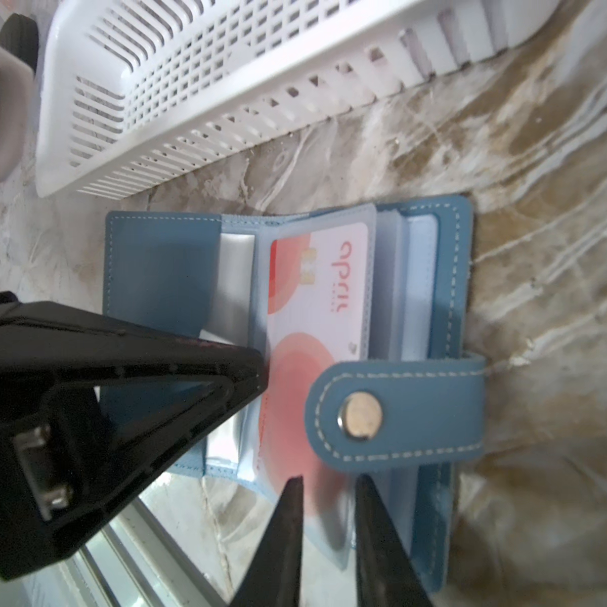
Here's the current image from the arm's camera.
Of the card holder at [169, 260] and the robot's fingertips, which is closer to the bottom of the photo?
The robot's fingertips.
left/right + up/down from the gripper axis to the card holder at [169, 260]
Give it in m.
0.066m to the left, then 0.037m up.
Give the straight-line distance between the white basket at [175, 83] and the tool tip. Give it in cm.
20.8cm.
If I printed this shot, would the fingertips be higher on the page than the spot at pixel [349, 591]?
Yes.
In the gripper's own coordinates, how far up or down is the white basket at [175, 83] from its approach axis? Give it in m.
0.104m up.
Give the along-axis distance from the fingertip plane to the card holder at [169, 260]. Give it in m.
0.075m.
